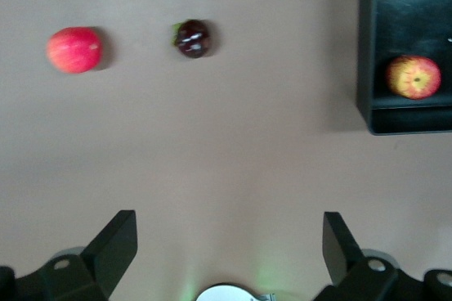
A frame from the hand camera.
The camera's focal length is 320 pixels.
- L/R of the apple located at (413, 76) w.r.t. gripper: right
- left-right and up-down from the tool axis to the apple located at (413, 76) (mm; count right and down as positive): [256, -82]
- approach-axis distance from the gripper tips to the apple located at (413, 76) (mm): 318
